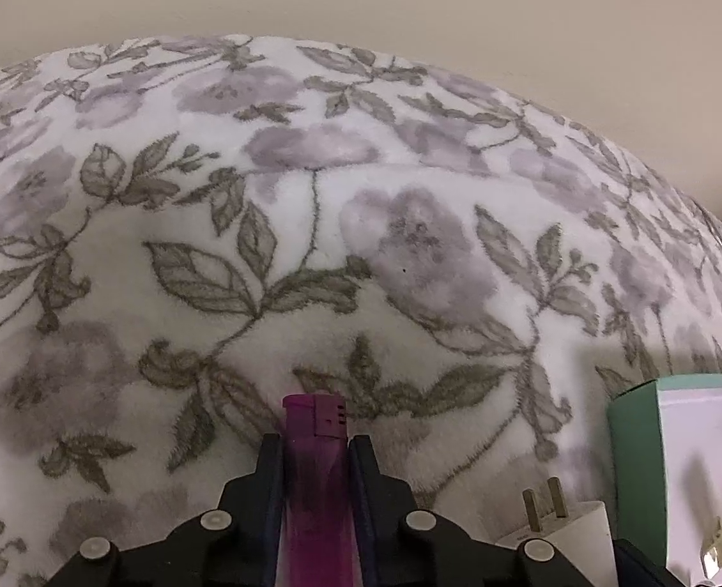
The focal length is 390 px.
The spot at (416, 116) closer than the purple lighter at (319, 515)?
[a] Yes
[b] No
[b]
So how far away from us is the floral blanket at (186, 228) in this picture?
[a] 291 mm
[b] 154 mm
[b]
What depth does the camera see the spot at (204, 50) at?
[a] 104 mm
[b] 361 mm
[c] 238 mm
[d] 158 mm
[c]
What's the distance to the spot at (2, 431) from the camera position?
[a] 47 mm
[b] 94 mm
[b]
Tell me if the spot at (342, 282) is beyond 300 mm from the camera.
[a] No
[b] Yes
[a]
